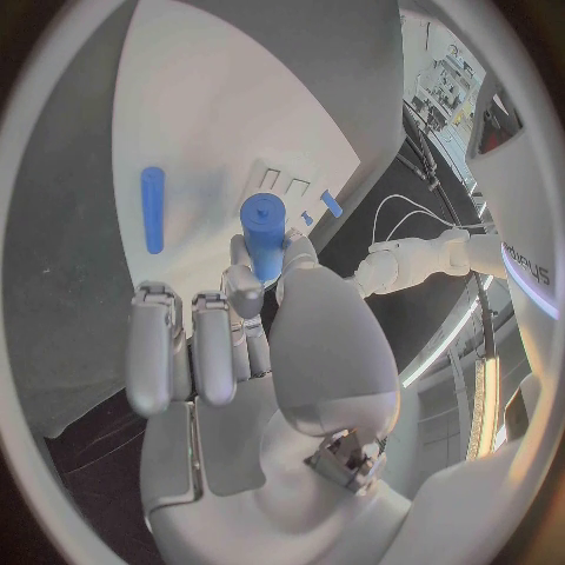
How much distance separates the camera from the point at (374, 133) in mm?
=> About 229 mm
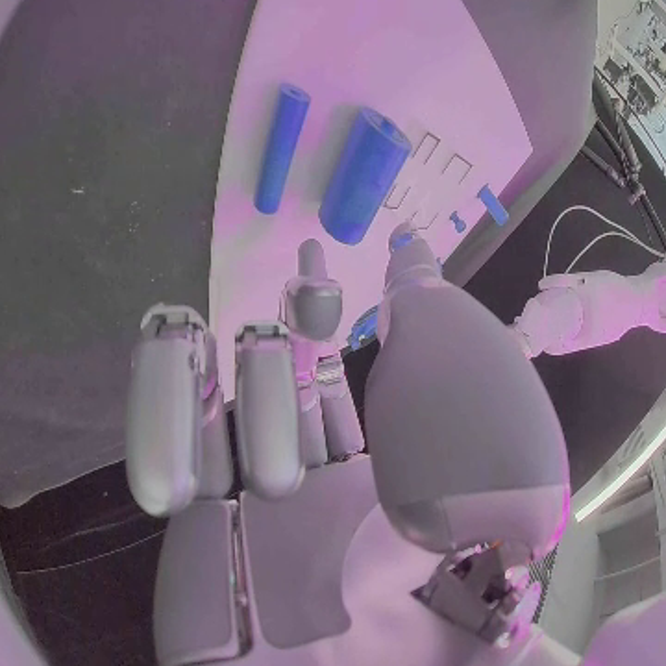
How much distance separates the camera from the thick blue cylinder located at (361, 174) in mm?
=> About 118 mm
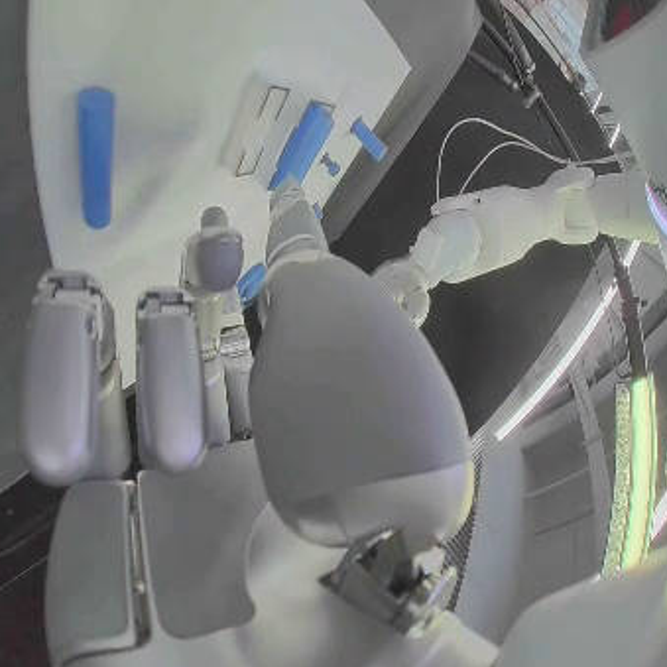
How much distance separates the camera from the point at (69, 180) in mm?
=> About 65 mm
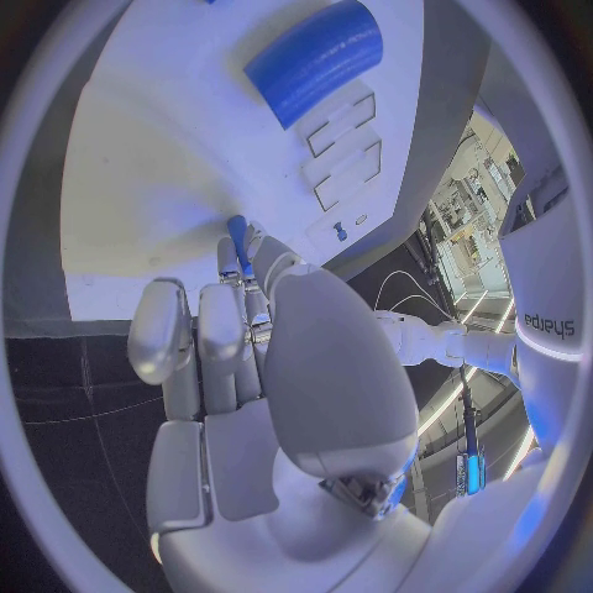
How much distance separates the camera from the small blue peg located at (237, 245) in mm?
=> About 127 mm
